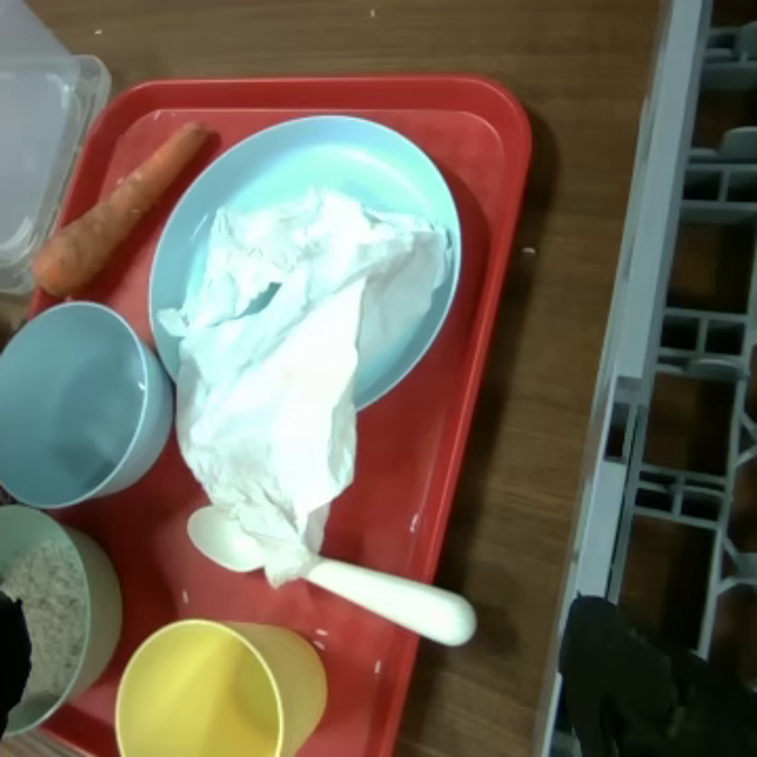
**Question:** How far to go forward till I'm level with the cup at column 223, row 692 (cm)? Number only.
**Answer:** 16.8

**Question:** The cup at column 223, row 692: lateral and vertical shift needed to align the TCP (cm)? Number only. Count right and down as positive.
**Answer:** [-3.3, +20.9]

